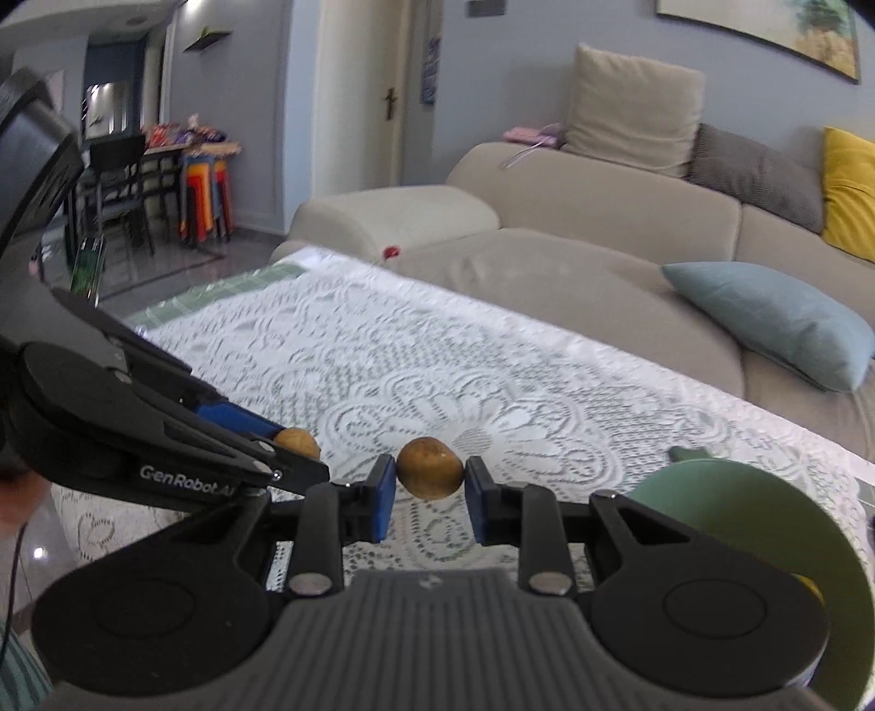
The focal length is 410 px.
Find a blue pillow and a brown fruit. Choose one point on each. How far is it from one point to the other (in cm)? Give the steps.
Blue pillow: pixel (773, 312), depth ≈ 50.5 cm
Brown fruit: pixel (430, 470), depth ≈ 13.5 cm
Offset in the image plane ≈ 58.7 cm
Depth offset = 50.5 − 13.5 = 37.0 cm
Distance = √(offset in the image plane² + depth offset²) = √(58.7² + 37.0²) = 69.4 cm
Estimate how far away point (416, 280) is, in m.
0.720
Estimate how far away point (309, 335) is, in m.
0.482
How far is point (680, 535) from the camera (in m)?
0.065
